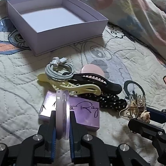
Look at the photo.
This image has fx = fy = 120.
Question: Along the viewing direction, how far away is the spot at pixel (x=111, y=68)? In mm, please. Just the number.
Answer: 294

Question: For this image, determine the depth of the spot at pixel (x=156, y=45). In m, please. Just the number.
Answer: 0.431

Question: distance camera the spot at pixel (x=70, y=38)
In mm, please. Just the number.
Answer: 262

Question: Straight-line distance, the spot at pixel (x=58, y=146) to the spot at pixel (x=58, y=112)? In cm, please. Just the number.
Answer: 8.9

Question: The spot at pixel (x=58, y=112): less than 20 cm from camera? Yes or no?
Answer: Yes

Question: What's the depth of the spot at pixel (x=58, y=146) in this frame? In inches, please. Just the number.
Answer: 5.9

